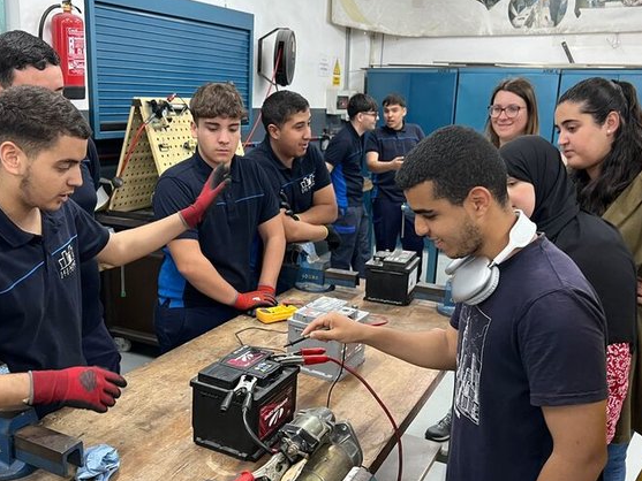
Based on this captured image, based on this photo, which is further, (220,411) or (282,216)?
(282,216)

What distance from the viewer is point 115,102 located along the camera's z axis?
3.13 m

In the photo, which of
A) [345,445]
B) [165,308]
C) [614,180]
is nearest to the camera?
[345,445]

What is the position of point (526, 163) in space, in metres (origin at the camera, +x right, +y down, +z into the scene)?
(0.44, -0.16, 1.30)

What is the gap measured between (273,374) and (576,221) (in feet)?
2.37

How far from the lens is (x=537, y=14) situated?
542cm

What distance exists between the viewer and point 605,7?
520cm

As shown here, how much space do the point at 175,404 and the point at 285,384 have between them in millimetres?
310

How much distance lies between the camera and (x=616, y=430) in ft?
4.68

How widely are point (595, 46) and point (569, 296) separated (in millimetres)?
5203

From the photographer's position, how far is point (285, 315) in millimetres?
1852

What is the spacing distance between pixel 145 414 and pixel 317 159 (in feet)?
5.44

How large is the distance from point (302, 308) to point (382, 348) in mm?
353

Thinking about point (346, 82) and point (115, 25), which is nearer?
point (115, 25)

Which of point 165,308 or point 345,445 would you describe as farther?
point 165,308

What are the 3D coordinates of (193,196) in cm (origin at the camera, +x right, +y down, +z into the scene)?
(-41, -14, 188)

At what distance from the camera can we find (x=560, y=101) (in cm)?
174

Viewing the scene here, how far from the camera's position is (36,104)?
1155 millimetres

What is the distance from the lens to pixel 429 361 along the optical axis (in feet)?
4.30

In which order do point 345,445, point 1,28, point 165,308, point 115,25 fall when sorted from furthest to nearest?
1. point 115,25
2. point 1,28
3. point 165,308
4. point 345,445

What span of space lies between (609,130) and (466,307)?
34.6 inches

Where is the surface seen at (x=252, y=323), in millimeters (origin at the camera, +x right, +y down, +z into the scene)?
(-210, 258, 1824)

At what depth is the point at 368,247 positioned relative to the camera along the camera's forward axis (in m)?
4.67
